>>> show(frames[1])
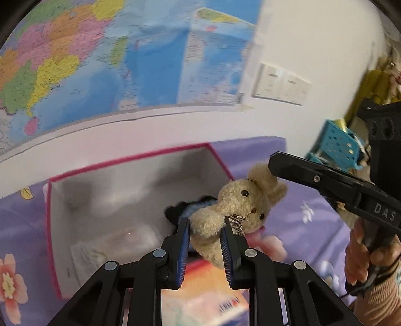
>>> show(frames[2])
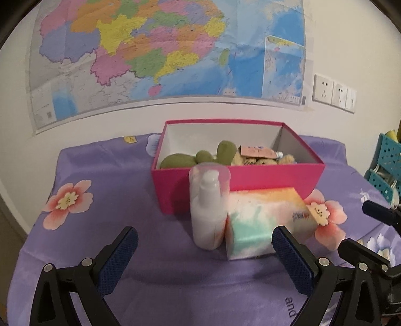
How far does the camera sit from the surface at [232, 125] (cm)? 36.3 cm
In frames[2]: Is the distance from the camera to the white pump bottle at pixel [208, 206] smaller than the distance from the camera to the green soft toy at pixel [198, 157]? Yep
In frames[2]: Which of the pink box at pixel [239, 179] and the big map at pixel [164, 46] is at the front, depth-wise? The pink box
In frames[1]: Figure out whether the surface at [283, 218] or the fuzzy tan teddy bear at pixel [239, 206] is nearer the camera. The fuzzy tan teddy bear at pixel [239, 206]
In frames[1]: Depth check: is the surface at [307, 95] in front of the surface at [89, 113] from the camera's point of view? Nope
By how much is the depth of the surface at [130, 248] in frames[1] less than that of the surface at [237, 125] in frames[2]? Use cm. 15.2 cm
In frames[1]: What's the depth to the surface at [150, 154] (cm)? 24.8 cm
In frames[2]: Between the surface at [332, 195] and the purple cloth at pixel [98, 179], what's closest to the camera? The surface at [332, 195]
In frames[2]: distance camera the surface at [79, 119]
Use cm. 38.2 cm
